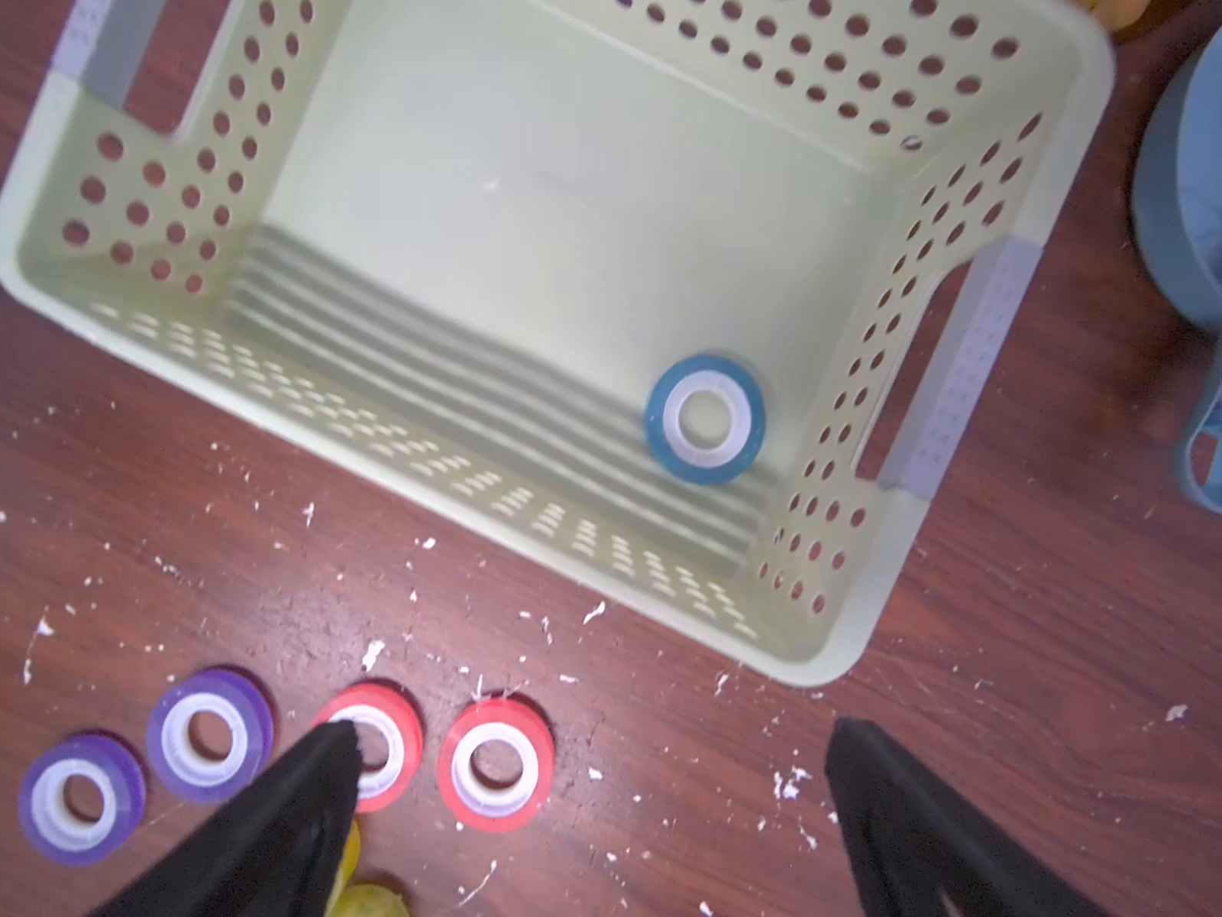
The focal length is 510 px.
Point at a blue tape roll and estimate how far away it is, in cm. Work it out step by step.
Position in the image: (711, 374)
Opposite edges: (644, 419), (764, 419)
Size in the image = 764 − 644 = 120 px
Real size ≈ 5.5 cm
Depth = focal length × real size / size in the image = 510 × 5.5 / 120 = 23.4 cm
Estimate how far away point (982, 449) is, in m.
0.246
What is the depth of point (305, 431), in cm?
16.5
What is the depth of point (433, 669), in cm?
24.6
